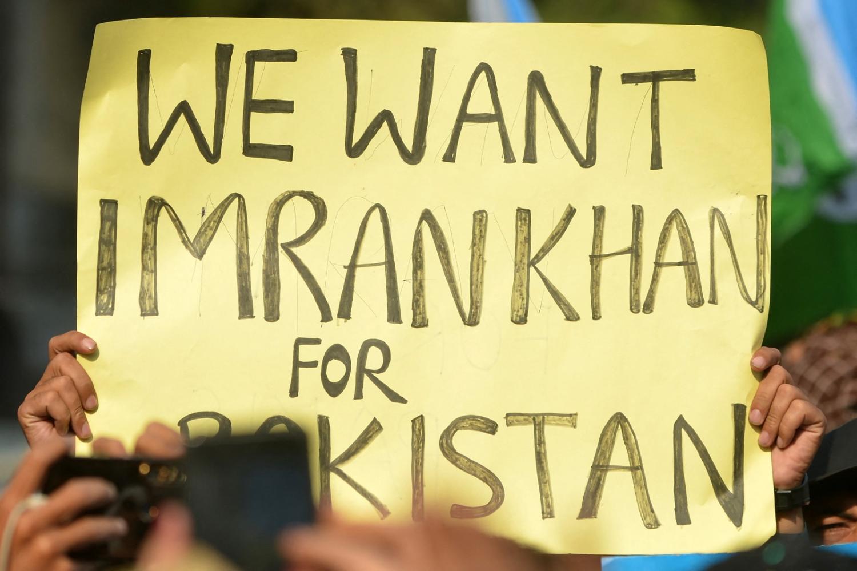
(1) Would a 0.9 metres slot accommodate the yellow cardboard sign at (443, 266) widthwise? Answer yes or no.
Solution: yes
